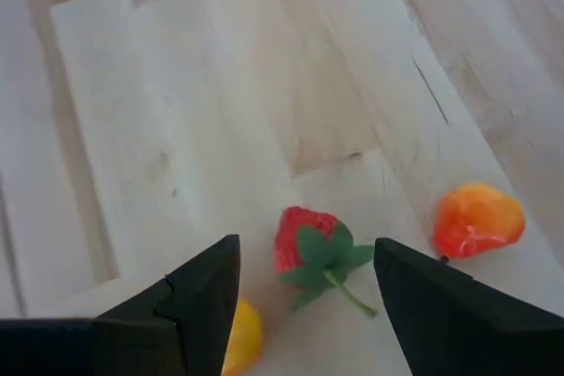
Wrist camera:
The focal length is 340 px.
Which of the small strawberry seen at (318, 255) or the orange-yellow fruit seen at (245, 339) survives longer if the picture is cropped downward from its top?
the orange-yellow fruit
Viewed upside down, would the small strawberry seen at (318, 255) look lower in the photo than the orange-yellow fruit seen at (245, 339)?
yes
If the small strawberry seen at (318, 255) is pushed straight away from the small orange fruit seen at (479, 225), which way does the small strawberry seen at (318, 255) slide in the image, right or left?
left
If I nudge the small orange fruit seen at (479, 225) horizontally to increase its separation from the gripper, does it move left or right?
right
